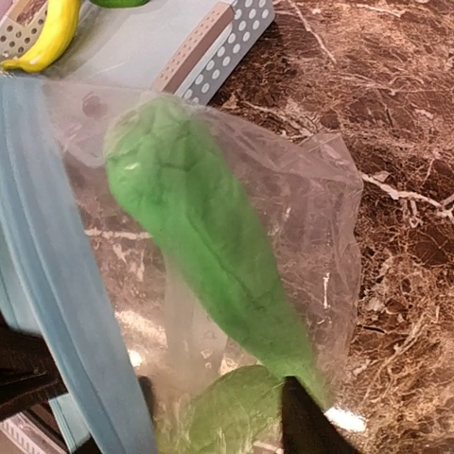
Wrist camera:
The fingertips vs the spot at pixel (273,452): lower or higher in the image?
higher
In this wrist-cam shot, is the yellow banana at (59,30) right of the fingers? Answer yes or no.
no
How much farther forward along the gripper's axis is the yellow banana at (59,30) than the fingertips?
28.4 cm
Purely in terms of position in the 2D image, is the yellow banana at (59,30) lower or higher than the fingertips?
higher
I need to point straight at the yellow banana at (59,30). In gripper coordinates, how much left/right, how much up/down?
17.5 cm left, 16.1 cm up
